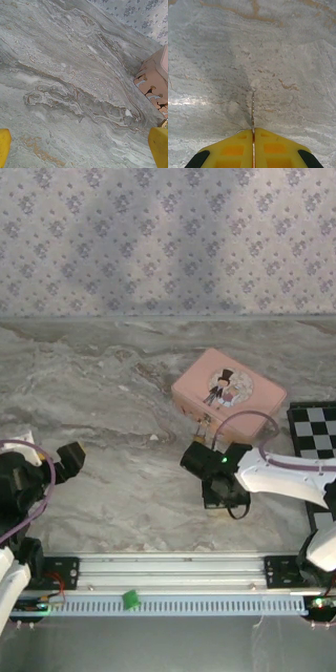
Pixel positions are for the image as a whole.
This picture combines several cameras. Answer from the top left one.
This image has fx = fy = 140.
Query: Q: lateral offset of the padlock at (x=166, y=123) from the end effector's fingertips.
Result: right by 21.4 cm
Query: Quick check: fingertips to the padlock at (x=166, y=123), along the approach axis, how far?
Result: 19.1 cm
